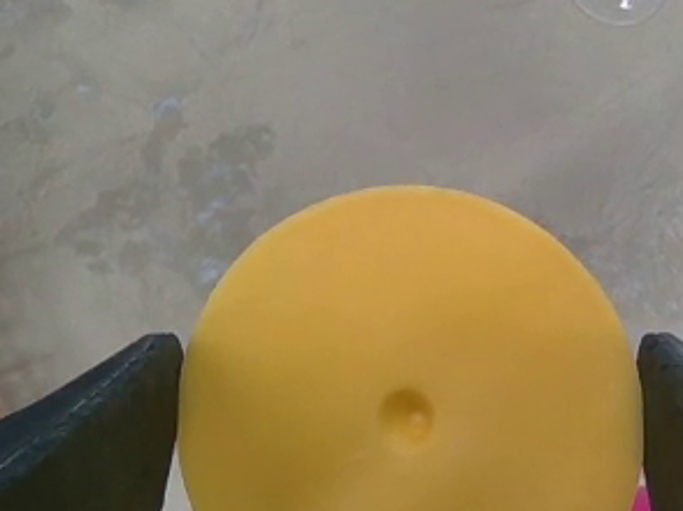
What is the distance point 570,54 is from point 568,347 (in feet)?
1.471

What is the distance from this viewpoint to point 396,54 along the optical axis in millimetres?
546

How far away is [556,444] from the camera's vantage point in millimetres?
134

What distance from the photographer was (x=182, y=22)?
54.8 centimetres

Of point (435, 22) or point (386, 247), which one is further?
point (435, 22)

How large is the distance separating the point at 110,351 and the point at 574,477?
1.348 feet

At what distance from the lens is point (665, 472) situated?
12.4 cm

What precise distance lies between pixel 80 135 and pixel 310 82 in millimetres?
134

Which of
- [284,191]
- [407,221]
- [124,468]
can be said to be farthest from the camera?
[284,191]

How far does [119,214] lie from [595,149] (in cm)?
28.1

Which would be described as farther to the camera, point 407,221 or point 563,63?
point 563,63

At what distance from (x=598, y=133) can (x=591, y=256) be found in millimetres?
78

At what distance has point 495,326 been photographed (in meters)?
0.138

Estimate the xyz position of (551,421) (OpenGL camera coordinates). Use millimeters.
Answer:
(32, -25, -135)

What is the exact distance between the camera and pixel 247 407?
0.143 metres

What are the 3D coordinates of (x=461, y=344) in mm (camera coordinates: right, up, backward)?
(19, -14, -139)

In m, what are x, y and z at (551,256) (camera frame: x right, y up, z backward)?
(0.033, 0.000, -0.139)

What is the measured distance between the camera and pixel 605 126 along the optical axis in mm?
540

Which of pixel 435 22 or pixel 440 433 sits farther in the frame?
pixel 435 22

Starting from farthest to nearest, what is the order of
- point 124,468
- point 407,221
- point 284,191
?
point 284,191, point 407,221, point 124,468

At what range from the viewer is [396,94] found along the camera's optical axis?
21.31 inches

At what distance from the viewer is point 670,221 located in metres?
0.529

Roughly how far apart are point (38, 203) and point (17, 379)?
0.097 meters
